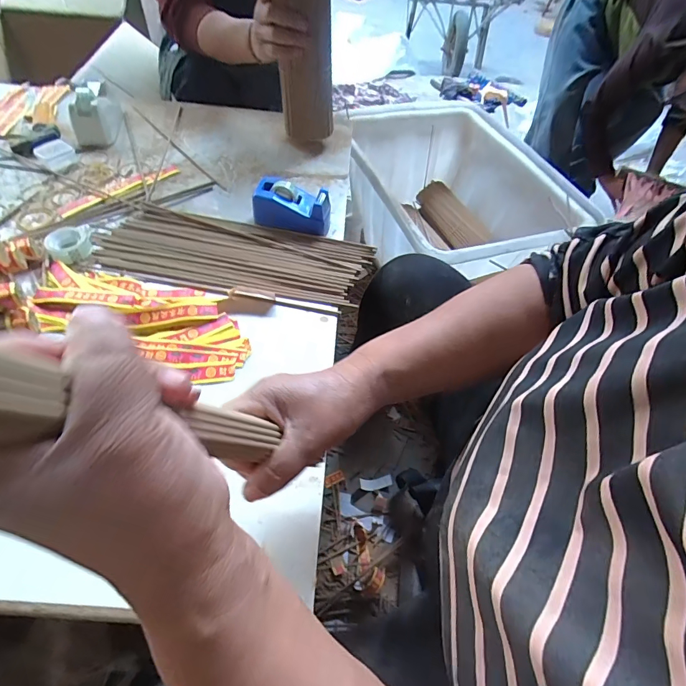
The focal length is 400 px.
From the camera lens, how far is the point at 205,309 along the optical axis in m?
0.446

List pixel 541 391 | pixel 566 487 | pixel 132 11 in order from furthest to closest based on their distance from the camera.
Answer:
pixel 132 11 → pixel 541 391 → pixel 566 487

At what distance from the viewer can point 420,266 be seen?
50.3 centimetres

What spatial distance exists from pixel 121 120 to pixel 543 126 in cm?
107.4

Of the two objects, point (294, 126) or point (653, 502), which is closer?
point (653, 502)

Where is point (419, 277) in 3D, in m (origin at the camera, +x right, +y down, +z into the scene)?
(0.094, -0.081, 0.495)

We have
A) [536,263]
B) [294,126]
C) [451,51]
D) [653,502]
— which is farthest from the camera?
[451,51]

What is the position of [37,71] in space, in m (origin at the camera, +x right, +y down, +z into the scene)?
(-0.820, -0.728, 1.080)

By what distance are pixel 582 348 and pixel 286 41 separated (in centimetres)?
59.6

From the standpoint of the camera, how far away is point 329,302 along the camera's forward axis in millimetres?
476

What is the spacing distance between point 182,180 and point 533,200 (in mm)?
784

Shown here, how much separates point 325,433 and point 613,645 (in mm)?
160

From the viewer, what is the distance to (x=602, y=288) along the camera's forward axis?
26.1 centimetres

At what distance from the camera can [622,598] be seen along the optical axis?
151 mm

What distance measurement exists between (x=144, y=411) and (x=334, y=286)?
374 mm

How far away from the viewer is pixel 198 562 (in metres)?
0.139

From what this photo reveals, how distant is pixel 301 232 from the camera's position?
1.746 feet

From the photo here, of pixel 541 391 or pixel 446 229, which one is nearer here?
pixel 541 391

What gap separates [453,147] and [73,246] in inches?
38.96

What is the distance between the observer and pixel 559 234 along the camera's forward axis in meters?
0.764

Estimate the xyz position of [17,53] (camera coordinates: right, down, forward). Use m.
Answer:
(-0.845, -0.753, 1.045)

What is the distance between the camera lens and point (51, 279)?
18.18 inches
